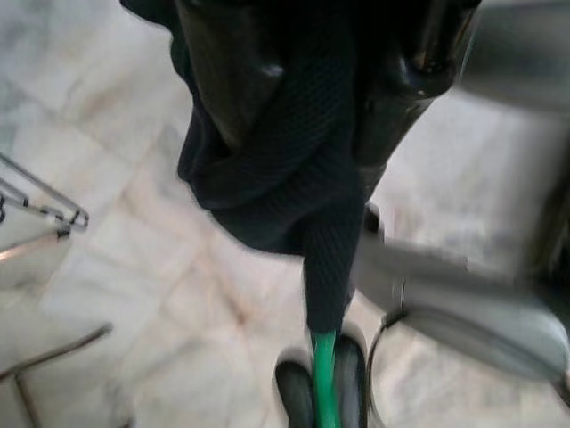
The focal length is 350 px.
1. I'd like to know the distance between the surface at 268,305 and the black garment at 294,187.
About 39.9 inches.
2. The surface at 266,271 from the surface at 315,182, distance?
About 37.3 inches.
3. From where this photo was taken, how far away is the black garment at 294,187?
About 2.5 inches.
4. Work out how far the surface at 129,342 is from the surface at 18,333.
About 11.9 inches.
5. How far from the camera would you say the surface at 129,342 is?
About 41.1 inches.
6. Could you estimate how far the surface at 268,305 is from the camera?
About 41.0 inches.
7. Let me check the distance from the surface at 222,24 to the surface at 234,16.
About 0.1 inches.
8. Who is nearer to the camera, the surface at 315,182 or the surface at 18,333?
The surface at 315,182.
